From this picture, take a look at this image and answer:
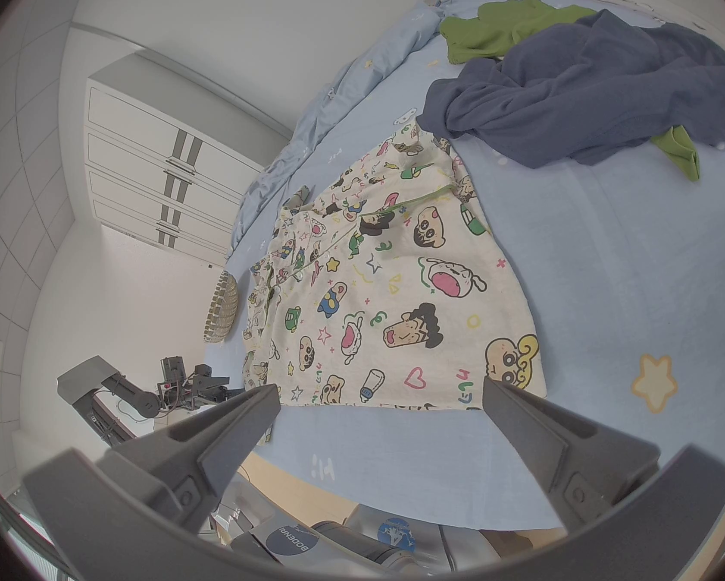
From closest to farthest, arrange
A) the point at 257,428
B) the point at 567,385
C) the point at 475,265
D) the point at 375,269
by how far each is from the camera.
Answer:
1. the point at 257,428
2. the point at 567,385
3. the point at 475,265
4. the point at 375,269

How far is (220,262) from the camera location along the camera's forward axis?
229.6cm

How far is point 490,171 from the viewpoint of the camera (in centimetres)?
19.2

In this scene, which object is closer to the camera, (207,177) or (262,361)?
(262,361)

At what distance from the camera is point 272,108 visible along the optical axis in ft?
4.381

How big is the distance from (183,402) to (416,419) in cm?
52.1

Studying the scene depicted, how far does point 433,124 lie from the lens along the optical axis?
217 mm

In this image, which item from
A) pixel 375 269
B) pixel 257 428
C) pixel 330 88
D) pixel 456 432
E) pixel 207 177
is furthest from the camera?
pixel 207 177

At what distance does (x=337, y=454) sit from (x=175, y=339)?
299.6 centimetres

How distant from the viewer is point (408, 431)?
0.596 feet

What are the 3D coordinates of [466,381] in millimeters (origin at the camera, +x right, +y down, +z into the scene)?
(78, 70, 154)

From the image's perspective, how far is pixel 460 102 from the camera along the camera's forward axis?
174mm

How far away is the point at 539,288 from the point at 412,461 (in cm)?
17.9

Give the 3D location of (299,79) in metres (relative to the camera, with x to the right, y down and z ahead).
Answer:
(-0.472, -1.470, 1.155)

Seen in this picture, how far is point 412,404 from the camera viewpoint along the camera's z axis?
0.183m

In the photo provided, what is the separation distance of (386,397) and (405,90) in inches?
22.54

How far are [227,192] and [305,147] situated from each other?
1148 mm

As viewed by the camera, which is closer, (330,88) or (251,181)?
(330,88)

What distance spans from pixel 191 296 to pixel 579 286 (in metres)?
3.136

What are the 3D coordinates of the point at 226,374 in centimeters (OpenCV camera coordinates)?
(-44.4, 27.5, 65.2)

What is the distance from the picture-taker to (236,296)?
28.15 inches

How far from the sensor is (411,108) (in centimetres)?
33.7

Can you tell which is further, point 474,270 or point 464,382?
point 474,270
